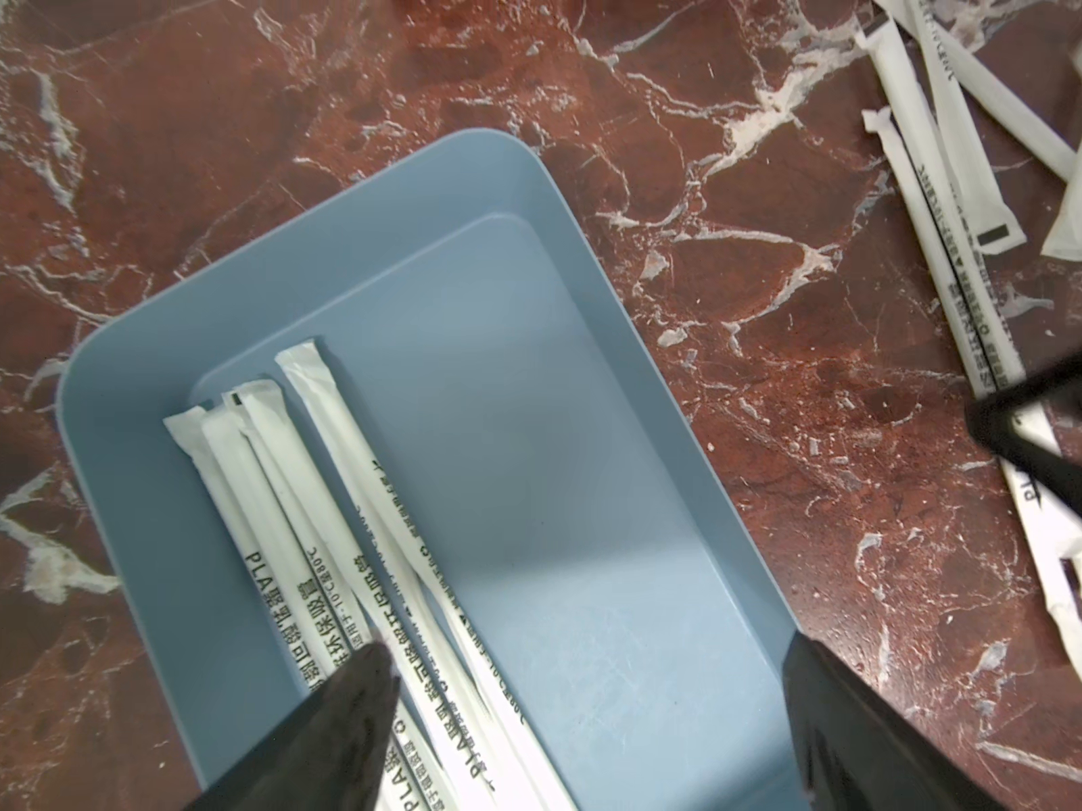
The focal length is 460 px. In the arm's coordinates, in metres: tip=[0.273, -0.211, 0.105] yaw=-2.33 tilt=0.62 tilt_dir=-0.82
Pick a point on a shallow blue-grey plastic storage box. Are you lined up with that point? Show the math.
Shallow blue-grey plastic storage box: pixel (439, 277)
Going straight down, the gripper lands at: (580, 572)
Error right in the image ≈ -0.061 m
Error up in the image ≈ 0.115 m
Image right, in the arm's axes = (cos(yaw), sin(yaw)) = (cos(-2.33), sin(-2.33)) = (-0.688, -0.725)
Image up, in the arm's axes = (-sin(yaw), cos(yaw)) = (0.725, -0.688)
Move = error right · image right + error up · image up = -0.061 · (-0.688, -0.725) + 0.115 · (0.725, -0.688) = (0.125, -0.035) m
Goal = tip + move = (0.273, -0.211) + (0.125, -0.035) = (0.398, -0.246) m
Distance to move = √(0.125² + (-0.035)²) = 0.130 m
Lined up (within 0.02 m)? 0.130 ≥ 0.02, so no
